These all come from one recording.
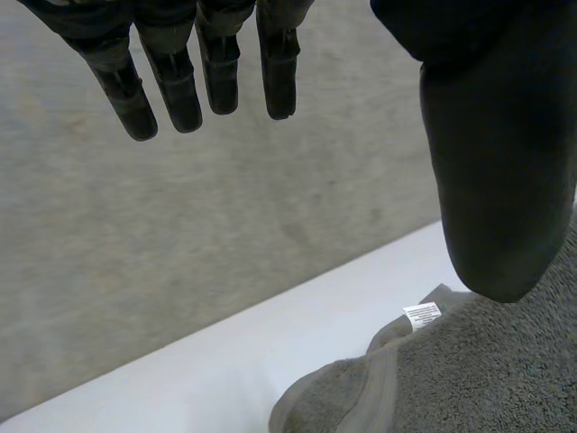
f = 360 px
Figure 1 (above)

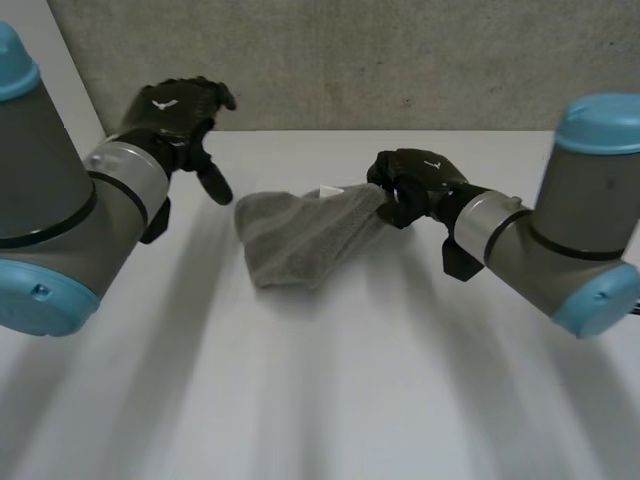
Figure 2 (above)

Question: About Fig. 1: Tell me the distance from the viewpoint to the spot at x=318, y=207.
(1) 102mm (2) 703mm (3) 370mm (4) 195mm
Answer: 2

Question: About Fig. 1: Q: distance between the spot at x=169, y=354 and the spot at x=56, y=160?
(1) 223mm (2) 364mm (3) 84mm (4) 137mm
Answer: 2

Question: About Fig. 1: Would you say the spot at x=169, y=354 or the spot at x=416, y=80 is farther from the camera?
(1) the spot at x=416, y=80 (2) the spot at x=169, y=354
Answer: 1

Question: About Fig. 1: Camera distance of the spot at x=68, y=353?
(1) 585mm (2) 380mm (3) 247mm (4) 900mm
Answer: 1

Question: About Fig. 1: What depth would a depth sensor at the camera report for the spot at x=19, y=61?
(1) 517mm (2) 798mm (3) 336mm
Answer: 1

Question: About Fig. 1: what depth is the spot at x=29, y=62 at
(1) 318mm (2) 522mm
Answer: 2

